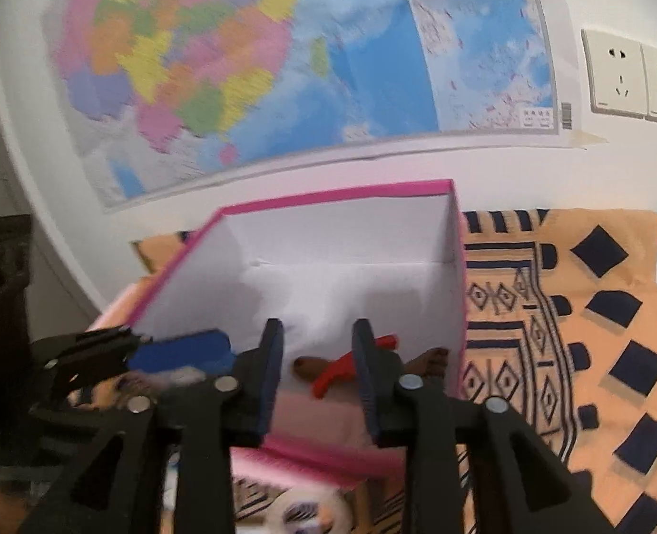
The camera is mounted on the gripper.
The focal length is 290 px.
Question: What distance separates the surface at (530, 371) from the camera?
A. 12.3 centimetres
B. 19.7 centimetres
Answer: B

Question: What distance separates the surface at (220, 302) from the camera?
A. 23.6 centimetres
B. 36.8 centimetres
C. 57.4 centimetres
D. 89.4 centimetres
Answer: B

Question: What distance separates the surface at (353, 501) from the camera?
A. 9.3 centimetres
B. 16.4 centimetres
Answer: B

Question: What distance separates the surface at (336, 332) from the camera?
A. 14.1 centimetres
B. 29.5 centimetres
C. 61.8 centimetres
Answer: B

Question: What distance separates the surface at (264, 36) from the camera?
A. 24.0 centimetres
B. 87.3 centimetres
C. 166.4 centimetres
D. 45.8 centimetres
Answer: A

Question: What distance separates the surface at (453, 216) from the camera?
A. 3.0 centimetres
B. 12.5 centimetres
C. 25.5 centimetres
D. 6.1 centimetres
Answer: C

